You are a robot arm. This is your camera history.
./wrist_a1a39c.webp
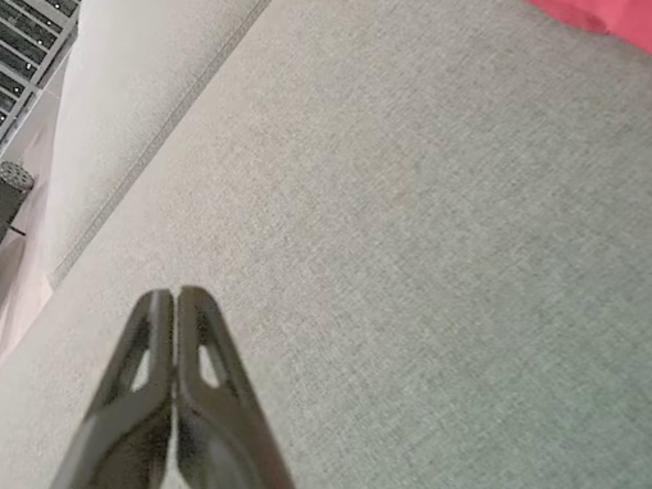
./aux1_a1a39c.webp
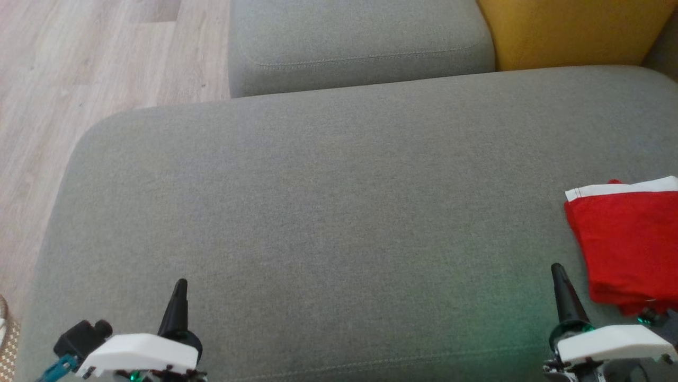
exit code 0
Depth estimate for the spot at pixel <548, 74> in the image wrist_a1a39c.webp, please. The camera is 22.8 centimeters from the spot at pixel <548, 74> in the image wrist_a1a39c.webp.
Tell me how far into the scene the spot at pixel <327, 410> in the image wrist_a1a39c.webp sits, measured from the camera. Approximately 22.3 centimeters.
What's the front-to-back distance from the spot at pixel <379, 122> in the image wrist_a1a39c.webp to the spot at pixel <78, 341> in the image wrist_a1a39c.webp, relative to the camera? 12.1 centimeters more distance.
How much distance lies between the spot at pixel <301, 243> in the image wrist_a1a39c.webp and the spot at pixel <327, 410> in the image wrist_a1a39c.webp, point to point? It's about 7.5 centimeters.
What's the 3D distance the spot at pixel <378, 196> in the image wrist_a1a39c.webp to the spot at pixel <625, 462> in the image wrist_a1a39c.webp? They're about 12.1 centimeters apart.
